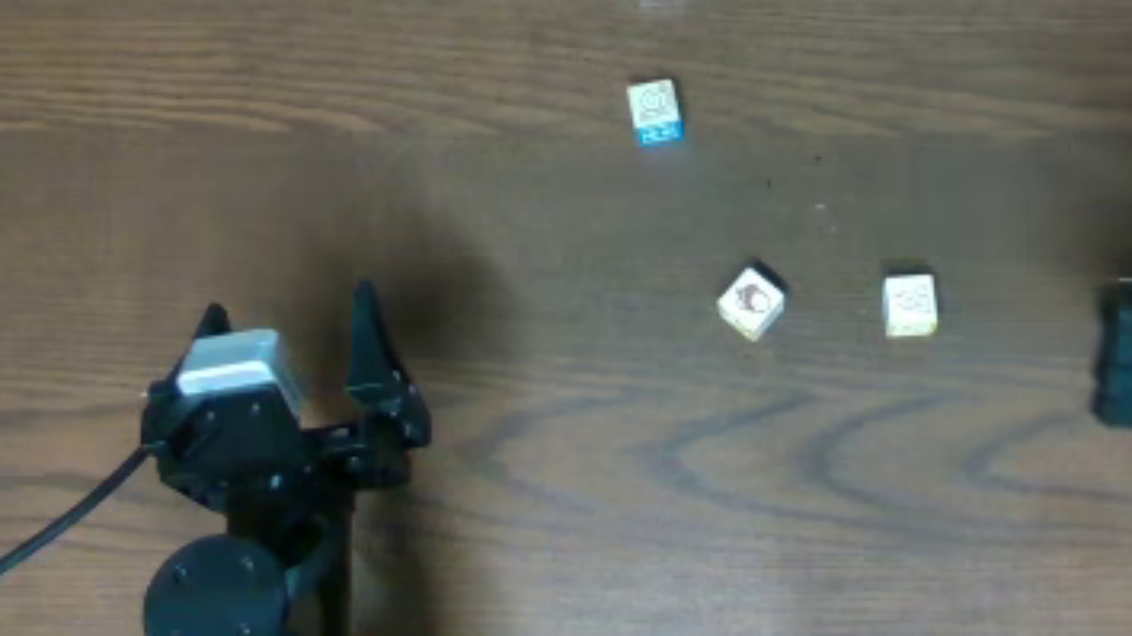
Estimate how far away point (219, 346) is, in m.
0.752
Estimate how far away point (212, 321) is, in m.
0.740
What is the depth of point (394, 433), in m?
0.731
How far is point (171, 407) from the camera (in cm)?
69.7
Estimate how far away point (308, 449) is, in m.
0.684
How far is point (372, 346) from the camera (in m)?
0.711
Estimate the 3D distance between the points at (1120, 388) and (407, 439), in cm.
35.7
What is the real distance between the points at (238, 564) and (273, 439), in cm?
9.9
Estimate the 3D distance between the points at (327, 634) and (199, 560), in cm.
9.0
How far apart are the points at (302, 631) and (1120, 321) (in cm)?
39.6
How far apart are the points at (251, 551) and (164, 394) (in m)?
0.142
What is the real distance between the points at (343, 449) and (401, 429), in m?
0.048
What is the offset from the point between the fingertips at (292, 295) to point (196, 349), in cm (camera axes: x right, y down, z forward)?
-3.8, 2.5, -3.1
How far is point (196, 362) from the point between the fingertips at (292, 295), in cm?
6.0
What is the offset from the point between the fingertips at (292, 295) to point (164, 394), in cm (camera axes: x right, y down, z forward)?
-4.5, 4.5, -5.1
